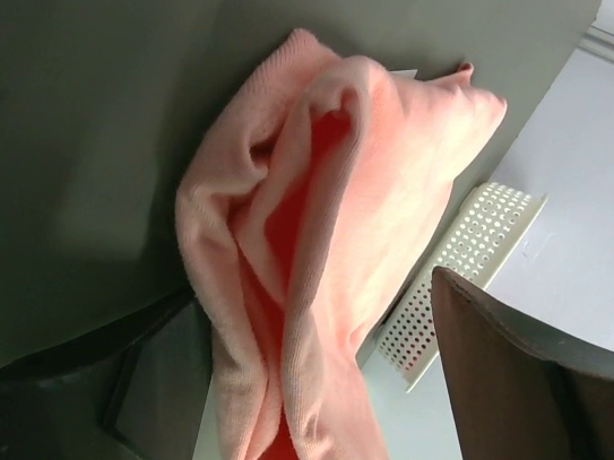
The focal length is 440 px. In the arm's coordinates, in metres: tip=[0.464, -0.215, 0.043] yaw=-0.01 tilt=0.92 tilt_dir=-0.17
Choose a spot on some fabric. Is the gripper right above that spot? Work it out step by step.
Fabric: at (317, 185)
Spot straight below the gripper: (262, 235)
Error right in the image ~ -0.004 m
Error up in the image ~ 0.056 m
Image right, in the arm's axes = (cos(yaw), sin(yaw)) = (cos(-0.01), sin(-0.01)) = (1.000, -0.010)
Image up, in the arm's axes = (-sin(yaw), cos(yaw)) = (0.010, 1.000)
Move = error right * image right + error up * image up = -0.004 * (1.000, -0.010) + 0.056 * (0.010, 1.000) = (-0.003, 0.056) m
New position = tip + move = (0.464, -0.215) + (-0.003, 0.056) = (0.461, -0.159) m
Length of the move = sqrt((-0.003)**2 + 0.056**2) = 0.056 m
Lined up (within 0.02 m)? 0.056 >= 0.02, so no
